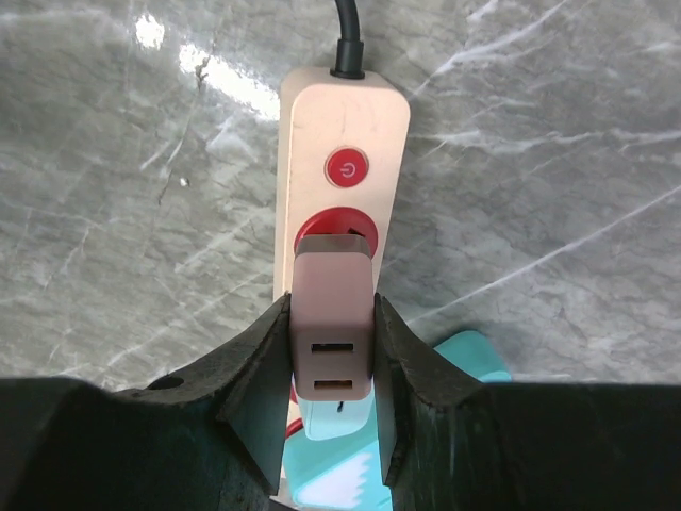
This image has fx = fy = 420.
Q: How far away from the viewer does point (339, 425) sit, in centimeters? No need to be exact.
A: 17cm
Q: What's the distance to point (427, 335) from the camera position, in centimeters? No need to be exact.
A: 25cm
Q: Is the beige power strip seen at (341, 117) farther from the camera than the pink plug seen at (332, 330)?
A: Yes
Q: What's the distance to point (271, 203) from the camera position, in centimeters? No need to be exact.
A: 21cm
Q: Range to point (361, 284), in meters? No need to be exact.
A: 0.13m
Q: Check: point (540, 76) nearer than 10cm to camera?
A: No
